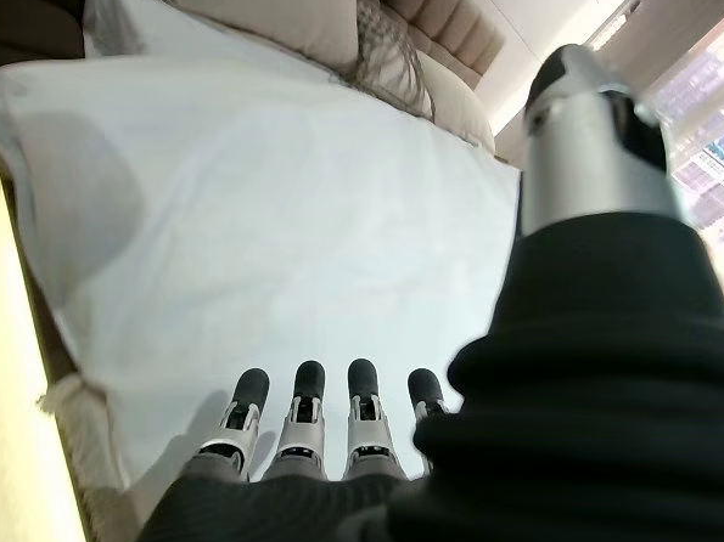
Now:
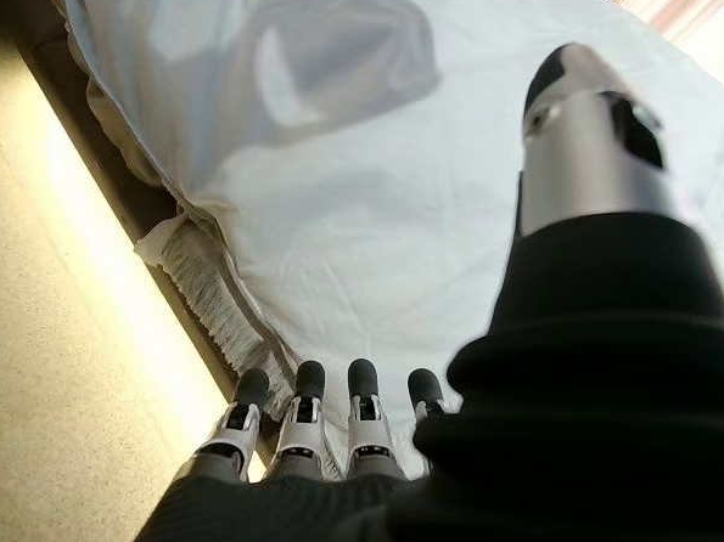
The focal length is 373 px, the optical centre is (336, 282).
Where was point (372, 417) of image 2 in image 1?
on the gripper
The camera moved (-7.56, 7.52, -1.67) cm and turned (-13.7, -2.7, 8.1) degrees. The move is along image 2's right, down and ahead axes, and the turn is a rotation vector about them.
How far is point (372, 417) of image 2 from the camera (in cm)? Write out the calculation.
In image 1: it moves with the camera, so can't triangulate
Depth by eye ≈ 12.2 cm
